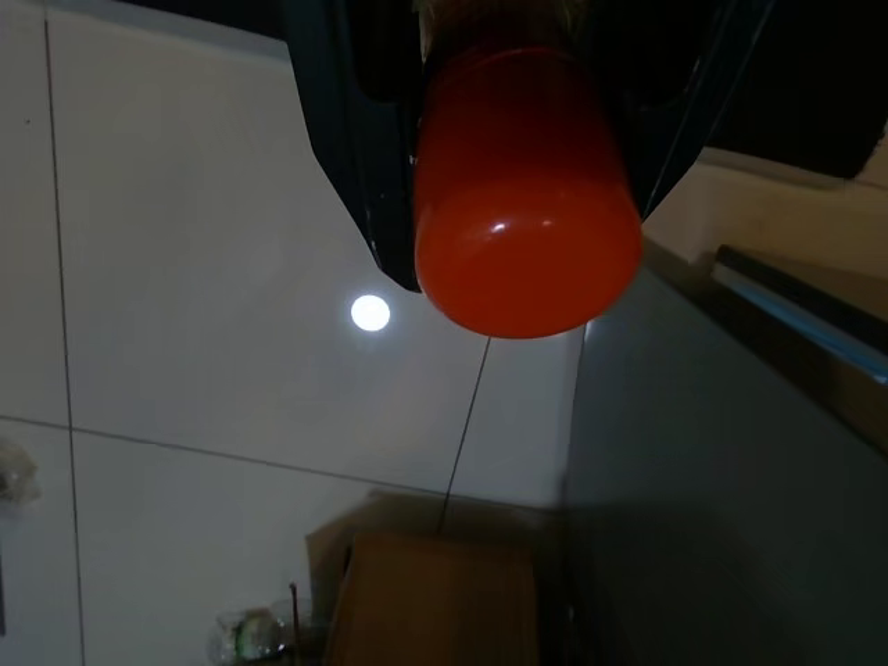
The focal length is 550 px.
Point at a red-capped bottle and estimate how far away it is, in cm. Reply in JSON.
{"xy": [526, 189], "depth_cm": 5.9}
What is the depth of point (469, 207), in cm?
6.0
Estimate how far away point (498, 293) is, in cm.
6.7
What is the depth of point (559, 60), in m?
0.068
